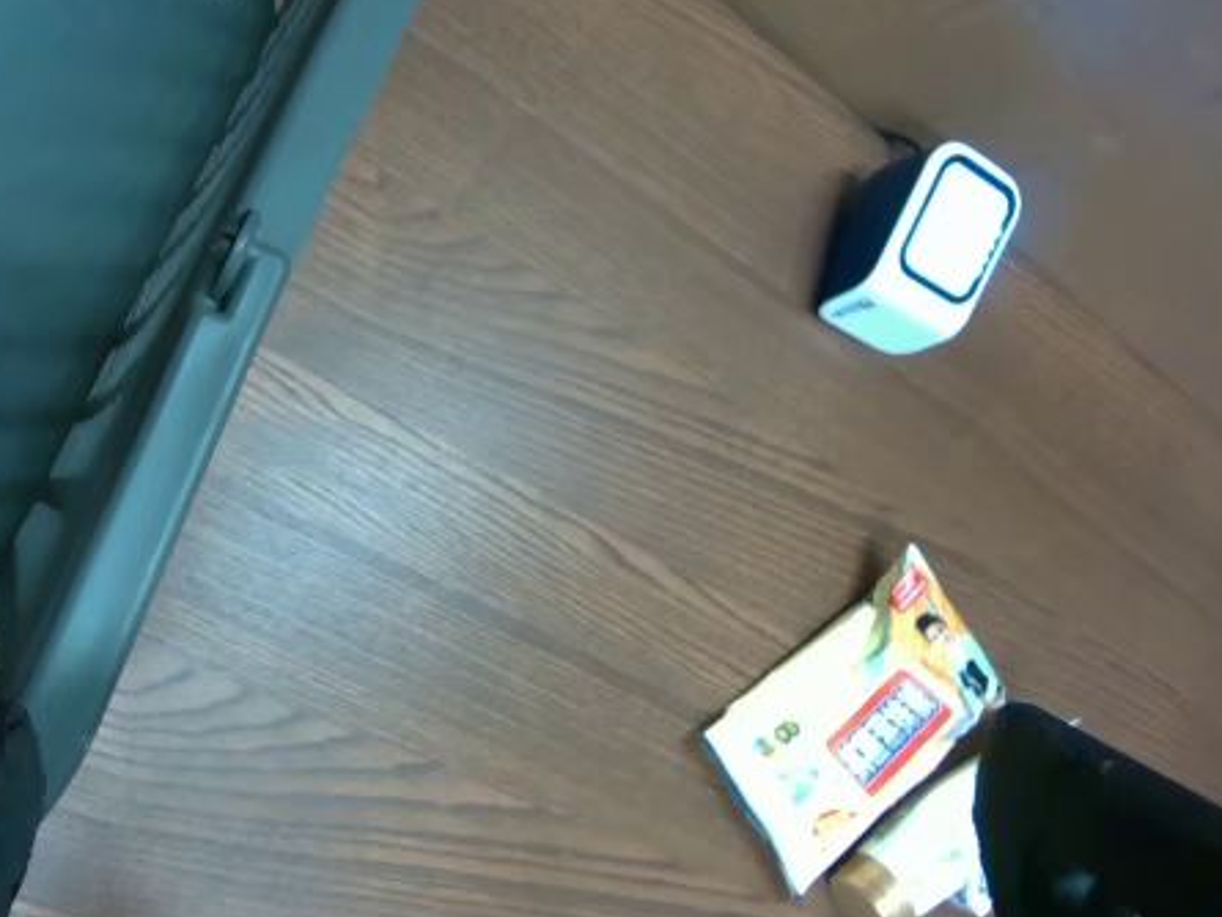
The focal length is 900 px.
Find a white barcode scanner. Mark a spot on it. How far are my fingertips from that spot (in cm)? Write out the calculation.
Where the fingertips would meet: at (483, 750), depth: about 9.5 cm
White barcode scanner: at (932, 215), depth: about 57.5 cm
Ahead = object depth - fingertip depth = 57.5 - 9.5 = 48.0 cm
Right of the fingertips: about 28.6 cm
Down from the fingertips: about -17.6 cm
Total distance = sqrt(ahead^2 + right^2 + down^2) = sqrt(48.0^2 + 28.6^2 + (-17.6)^2) = 58.6 cm
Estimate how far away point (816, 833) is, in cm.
56.0
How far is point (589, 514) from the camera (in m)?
0.544
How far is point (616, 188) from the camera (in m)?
0.571
